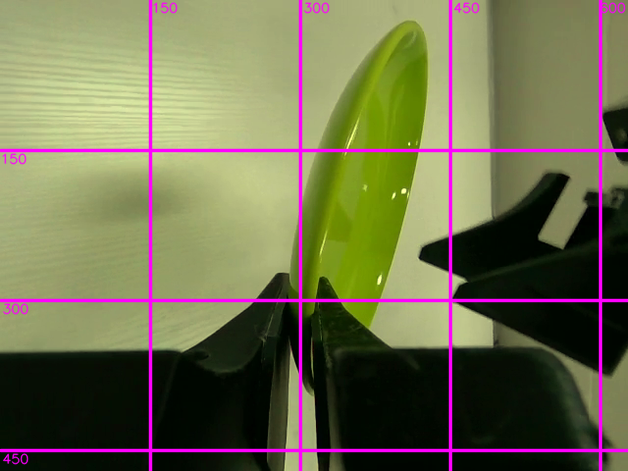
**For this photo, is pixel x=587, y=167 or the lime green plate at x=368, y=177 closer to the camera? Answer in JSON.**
{"result": "lime green plate at x=368, y=177"}

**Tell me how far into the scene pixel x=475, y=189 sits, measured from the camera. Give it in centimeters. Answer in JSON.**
{"result_cm": 60.7}

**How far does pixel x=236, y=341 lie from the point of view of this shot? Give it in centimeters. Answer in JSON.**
{"result_cm": 8.3}

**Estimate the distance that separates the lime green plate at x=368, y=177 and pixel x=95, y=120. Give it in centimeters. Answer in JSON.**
{"result_cm": 16.8}

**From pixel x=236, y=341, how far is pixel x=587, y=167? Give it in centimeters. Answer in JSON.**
{"result_cm": 69.1}

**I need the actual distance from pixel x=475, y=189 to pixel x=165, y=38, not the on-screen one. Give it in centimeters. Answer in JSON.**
{"result_cm": 50.2}

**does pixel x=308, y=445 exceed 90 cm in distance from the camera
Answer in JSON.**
{"result": false}

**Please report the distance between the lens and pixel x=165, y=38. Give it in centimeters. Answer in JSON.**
{"result_cm": 25.4}

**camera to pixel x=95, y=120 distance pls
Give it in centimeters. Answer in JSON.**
{"result_cm": 23.1}

